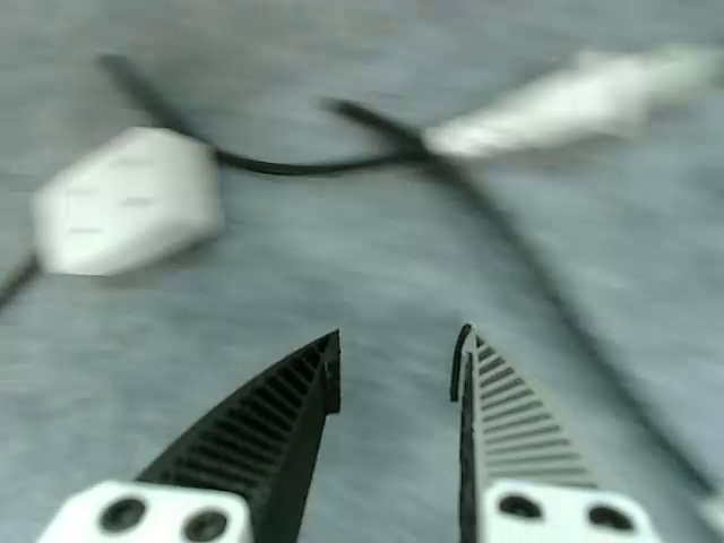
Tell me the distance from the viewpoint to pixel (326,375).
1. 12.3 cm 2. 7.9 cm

1

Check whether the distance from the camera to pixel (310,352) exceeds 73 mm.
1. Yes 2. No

1

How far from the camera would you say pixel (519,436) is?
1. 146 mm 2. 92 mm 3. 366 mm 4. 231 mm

2

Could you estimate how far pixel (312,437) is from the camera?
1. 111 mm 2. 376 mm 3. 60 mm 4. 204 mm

1

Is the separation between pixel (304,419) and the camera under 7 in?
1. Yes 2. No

1

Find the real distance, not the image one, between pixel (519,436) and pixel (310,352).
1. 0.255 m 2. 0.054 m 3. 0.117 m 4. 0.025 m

2

